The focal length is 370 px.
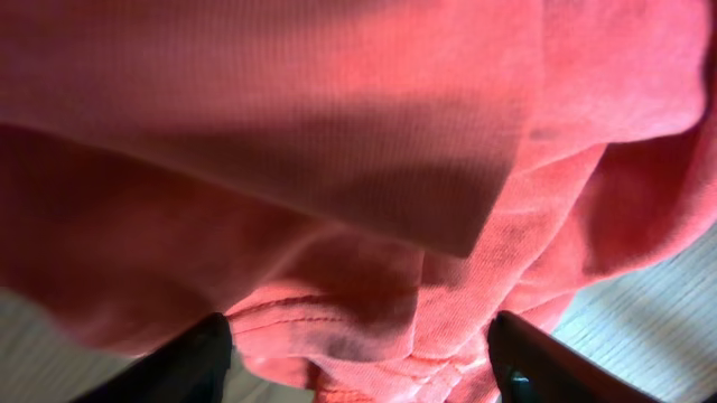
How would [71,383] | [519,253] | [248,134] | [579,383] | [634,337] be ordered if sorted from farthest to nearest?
[634,337] > [71,383] > [519,253] > [248,134] > [579,383]

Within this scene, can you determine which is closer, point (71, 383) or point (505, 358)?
point (505, 358)

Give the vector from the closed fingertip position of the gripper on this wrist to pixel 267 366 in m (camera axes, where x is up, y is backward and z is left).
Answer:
(-0.026, -0.035, 0.033)

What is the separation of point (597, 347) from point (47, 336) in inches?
8.77

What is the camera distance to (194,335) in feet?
0.261

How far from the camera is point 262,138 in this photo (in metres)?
0.082

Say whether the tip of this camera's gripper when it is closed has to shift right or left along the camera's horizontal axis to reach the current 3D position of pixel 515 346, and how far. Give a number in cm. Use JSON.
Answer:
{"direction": "right", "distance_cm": 3.7}

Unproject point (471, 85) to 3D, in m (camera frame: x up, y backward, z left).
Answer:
(0.026, -0.081, -0.025)

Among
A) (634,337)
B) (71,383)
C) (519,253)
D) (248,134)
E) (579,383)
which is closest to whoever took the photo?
(579,383)

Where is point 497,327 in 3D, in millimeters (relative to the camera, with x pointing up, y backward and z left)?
(-33, -96, -36)

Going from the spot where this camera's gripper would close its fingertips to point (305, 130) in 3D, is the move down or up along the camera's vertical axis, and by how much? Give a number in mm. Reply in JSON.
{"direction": "up", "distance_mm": 50}

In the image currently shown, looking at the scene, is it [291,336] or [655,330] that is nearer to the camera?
[291,336]

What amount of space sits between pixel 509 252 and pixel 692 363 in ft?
0.505

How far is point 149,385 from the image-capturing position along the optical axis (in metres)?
0.063

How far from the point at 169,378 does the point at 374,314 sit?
0.060 metres

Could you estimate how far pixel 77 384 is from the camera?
134 mm

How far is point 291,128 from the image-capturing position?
3.24 inches

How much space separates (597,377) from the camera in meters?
0.063

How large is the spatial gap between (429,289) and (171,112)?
3.43 inches

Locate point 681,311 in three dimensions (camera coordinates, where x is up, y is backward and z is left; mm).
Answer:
(-50, -165, -147)

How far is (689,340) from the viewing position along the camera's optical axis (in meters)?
0.173

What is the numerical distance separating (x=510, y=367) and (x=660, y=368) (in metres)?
0.149

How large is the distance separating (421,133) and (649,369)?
186 mm

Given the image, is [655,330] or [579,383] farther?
[655,330]

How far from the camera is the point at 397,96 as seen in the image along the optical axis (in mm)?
81

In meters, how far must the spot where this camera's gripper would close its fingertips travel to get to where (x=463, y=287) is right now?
0.038

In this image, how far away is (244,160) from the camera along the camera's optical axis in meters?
0.084
